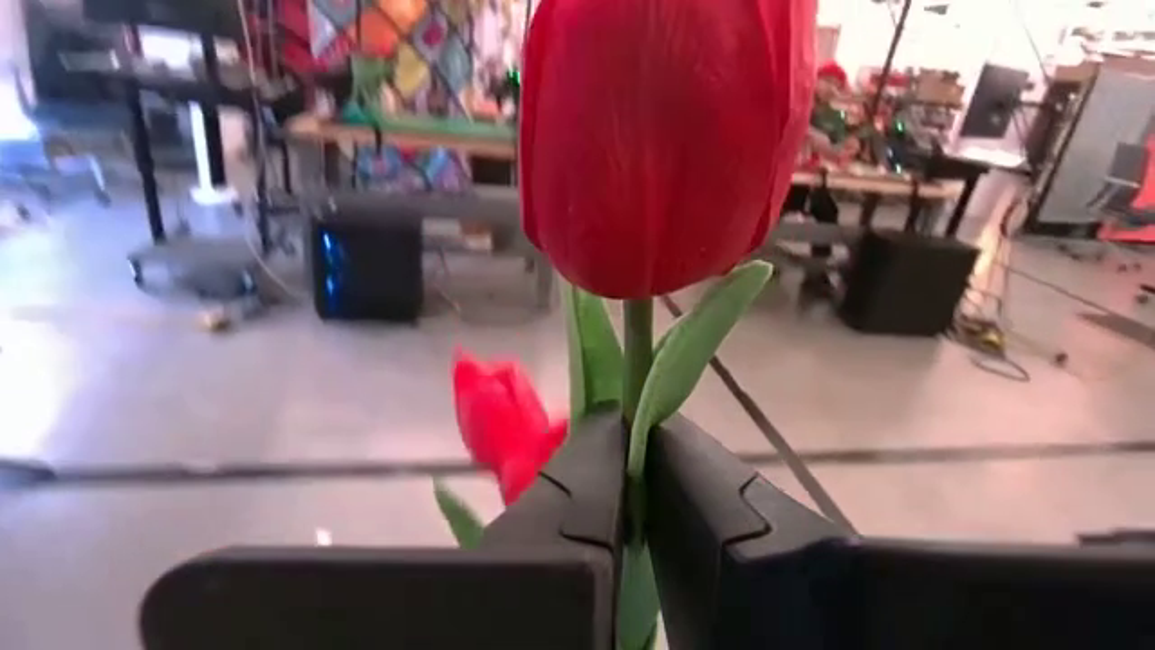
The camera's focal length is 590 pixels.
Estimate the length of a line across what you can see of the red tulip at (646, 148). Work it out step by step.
Physical size ≈ 4.3 cm
Endpoints: (520, 148), (798, 148)
Size in the image = 798 - 520 = 278 px
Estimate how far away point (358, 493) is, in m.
1.78
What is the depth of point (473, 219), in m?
3.00
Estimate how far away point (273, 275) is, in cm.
303.5
